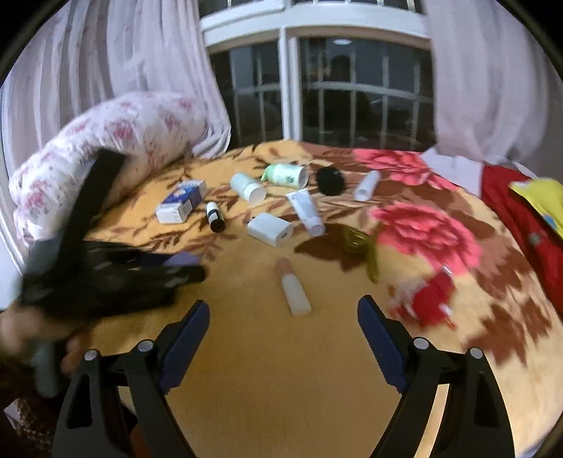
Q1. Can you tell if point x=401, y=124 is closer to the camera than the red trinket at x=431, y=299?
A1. No.

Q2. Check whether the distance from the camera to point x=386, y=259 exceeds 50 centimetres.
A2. No.

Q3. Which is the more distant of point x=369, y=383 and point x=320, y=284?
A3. Point x=320, y=284.

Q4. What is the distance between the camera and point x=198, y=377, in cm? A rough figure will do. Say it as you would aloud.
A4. Thirteen centimetres.

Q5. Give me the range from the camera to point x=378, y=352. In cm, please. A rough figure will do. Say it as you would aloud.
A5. Eight centimetres.

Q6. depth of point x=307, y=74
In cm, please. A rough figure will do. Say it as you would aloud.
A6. Fifty-six centimetres.

